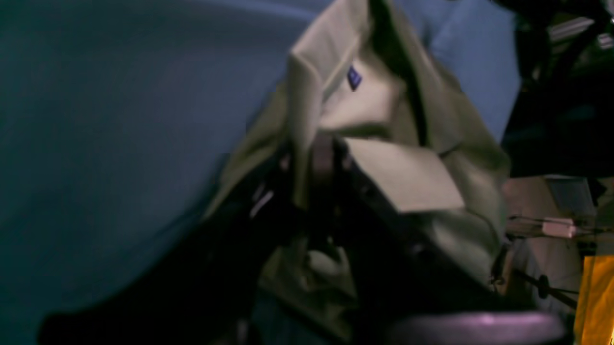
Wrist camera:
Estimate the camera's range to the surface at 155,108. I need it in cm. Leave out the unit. 12.4
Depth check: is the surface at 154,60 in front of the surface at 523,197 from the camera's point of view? Yes.
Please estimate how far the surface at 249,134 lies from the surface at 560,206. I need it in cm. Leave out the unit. 363.6
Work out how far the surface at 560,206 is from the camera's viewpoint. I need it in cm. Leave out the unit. 265.6
